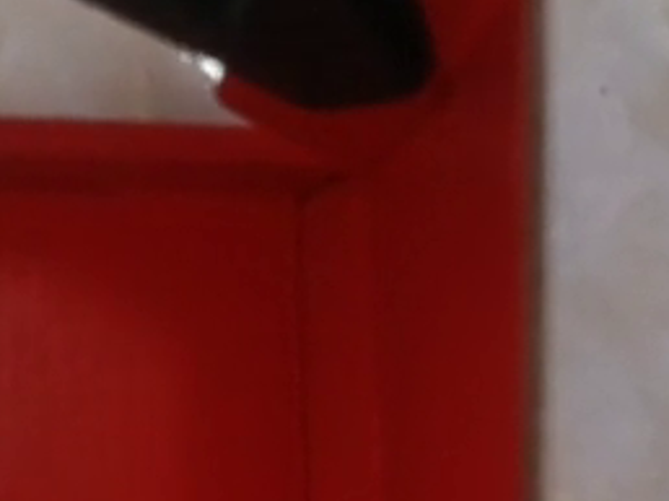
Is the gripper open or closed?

It's not possible to tell from this photo whether the gripper is open or closed.

How far apart, point to point, are the tray floor at <42, 447> and the spot at <343, 307>?

4.6 centimetres

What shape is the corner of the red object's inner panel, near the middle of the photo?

Roughly a right angle

Depth to the tray floor at <42, 447>, please.

18.3 centimetres

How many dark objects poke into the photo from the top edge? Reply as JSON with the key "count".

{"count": 1}

